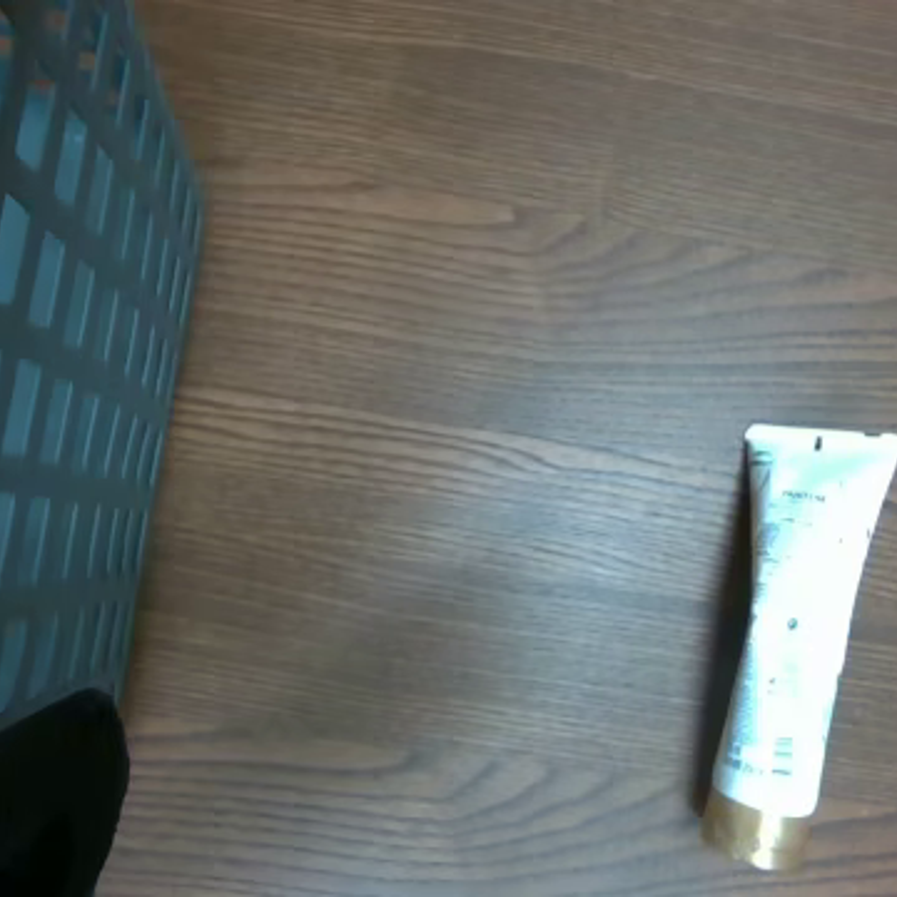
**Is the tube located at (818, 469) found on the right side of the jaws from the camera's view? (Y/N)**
Y

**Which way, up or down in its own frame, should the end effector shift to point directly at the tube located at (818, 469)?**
down

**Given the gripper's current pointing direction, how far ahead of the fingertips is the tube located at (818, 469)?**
28.5 centimeters

